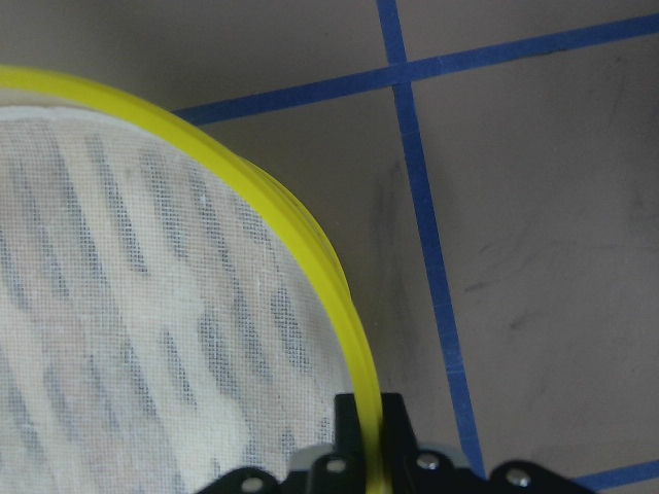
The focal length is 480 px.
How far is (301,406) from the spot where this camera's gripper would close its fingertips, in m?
0.037

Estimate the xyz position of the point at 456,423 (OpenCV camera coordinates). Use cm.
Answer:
(6.6, 9.8, 25.9)

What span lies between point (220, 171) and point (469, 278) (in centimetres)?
16.4

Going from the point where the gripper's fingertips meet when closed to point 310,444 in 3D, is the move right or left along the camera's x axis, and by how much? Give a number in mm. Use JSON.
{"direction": "left", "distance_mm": 21}

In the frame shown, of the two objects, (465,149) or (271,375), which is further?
(465,149)

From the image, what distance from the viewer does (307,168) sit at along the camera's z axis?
25.1cm

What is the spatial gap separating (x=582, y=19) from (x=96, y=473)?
31.6 cm

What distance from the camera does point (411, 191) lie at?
253 mm

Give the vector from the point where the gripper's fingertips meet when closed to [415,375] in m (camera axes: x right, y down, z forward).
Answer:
(0.032, 0.011, 0.098)

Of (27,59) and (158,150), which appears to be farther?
(27,59)

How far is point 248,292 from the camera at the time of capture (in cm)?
18.9

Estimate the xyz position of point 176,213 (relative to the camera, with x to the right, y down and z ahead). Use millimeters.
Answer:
(-62, -12, 186)

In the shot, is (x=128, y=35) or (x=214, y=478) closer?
(x=214, y=478)

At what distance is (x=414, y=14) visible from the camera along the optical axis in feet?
0.813

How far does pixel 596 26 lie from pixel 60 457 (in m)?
0.325

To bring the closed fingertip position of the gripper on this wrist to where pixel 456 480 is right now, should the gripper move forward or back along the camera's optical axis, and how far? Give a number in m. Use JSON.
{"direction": "back", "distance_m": 0.053}

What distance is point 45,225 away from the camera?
18.3 cm

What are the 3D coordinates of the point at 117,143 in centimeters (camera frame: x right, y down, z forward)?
(-8.1, -3.7, 17.6)

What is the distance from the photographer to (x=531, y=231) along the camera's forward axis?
255 mm

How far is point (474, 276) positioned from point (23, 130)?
21.5cm

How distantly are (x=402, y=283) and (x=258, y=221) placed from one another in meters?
0.103

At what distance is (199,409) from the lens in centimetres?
18.9

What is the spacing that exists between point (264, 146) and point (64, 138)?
0.098 metres

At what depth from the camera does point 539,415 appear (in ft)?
0.852

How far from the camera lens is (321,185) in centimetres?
25.2
